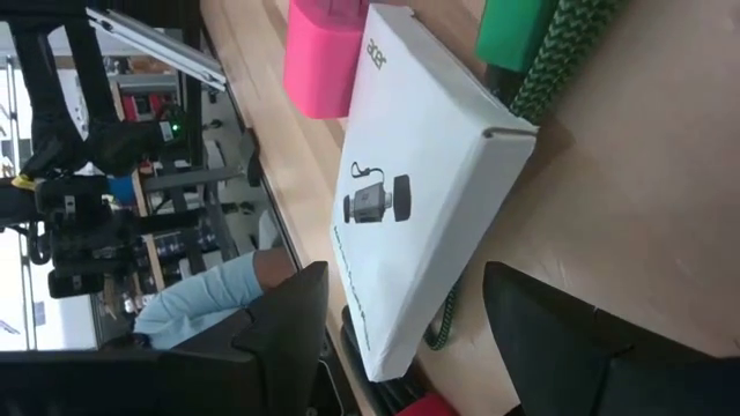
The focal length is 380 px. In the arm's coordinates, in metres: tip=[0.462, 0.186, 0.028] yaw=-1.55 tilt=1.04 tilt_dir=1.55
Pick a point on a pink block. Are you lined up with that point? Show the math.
Pink block: pixel (337, 52)
Spot straight below the gripper: (413, 272)
Offset right in the picture ≈ -0.057 m
Offset up in the picture ≈ 0.064 m
Picture right, in the arm's axes = (cos(yaw), sin(yaw)) = (cos(-1.55), sin(-1.55)) = (0.021, -1.000)
Picture up, in the arm's axes = (-sin(yaw), cos(yaw)) = (1.000, 0.021)
Move = offset right × picture right + offset up × picture up = -0.057 × (0.021, -1.000) + 0.064 × (1.000, 0.021) = (0.063, 0.058) m
Goal = tip + move = (0.462, 0.186) + (0.063, 0.058) = (0.525, 0.244) m
Length of the move = √(0.063² + 0.058²) = 0.086 m
Lined up (within 0.02 m)? 0.086 ≥ 0.02, so no
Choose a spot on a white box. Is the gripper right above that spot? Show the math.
White box: pixel (422, 208)
Spot straight below the gripper: (413, 272)
Offset right in the picture ≈ 0.003 m
Offset up in the picture ≈ 0.021 m
Picture right, in the arm's axes = (cos(yaw), sin(yaw)) = (cos(-1.55), sin(-1.55)) = (0.021, -1.000)
Picture up, in the arm's axes = (-sin(yaw), cos(yaw)) = (1.000, 0.021)
Move = offset right × picture right + offset up × picture up = 0.003 × (0.021, -1.000) + 0.021 × (1.000, 0.021) = (0.021, -0.003) m
Goal = tip + move = (0.462, 0.186) + (0.021, -0.003) = (0.483, 0.183) m
Length of the move = √(0.021² + (-0.003)²) = 0.021 m
Lined up (within 0.02 m)? 0.021 ≥ 0.02, so no
